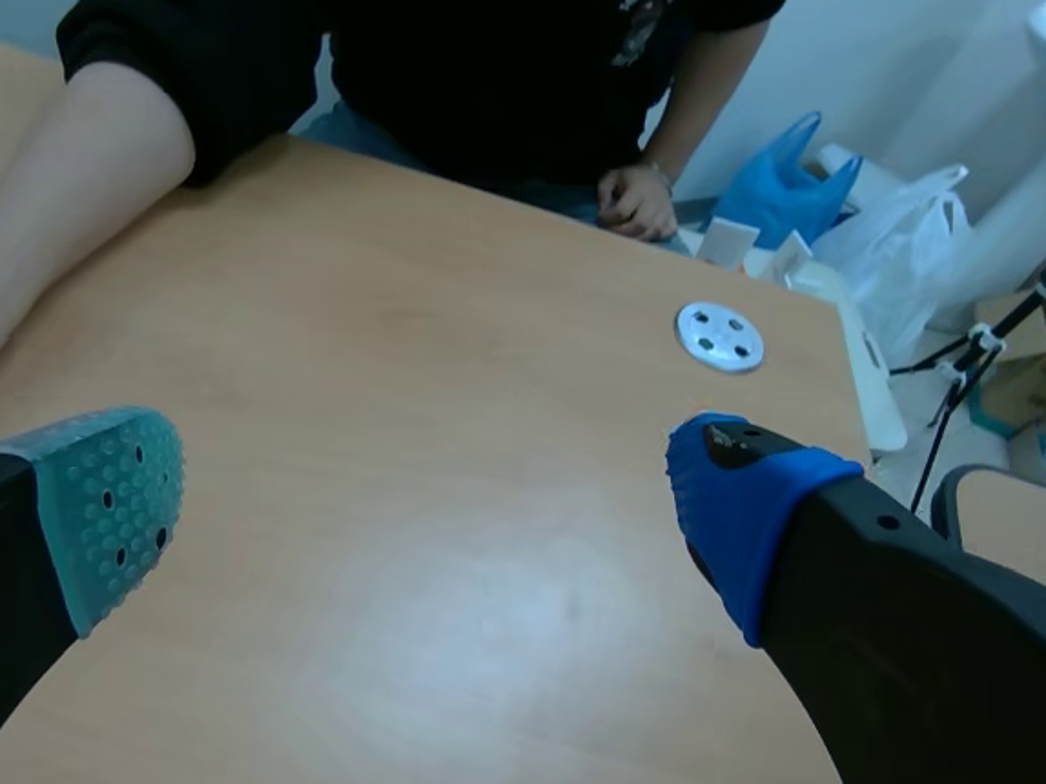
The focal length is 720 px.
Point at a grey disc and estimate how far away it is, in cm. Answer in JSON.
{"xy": [718, 334], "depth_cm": 55.7}
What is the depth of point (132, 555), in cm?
11.1
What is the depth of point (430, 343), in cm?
48.5
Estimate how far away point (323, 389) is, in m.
0.441
